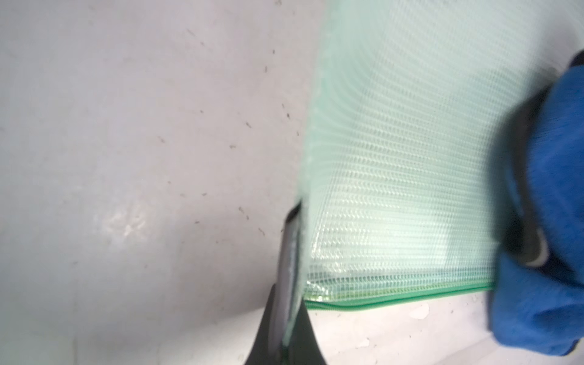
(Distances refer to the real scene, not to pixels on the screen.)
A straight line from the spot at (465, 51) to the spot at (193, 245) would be 6.1 inches long.
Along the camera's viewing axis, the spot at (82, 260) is 2.8 inches out.
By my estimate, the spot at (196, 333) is 3.6 inches from the camera.
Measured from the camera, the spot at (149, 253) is 3.1 inches away.
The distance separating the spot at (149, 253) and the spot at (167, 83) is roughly 2.3 inches.
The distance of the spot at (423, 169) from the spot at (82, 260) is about 6.0 inches.
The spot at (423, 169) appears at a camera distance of 4.2 inches.
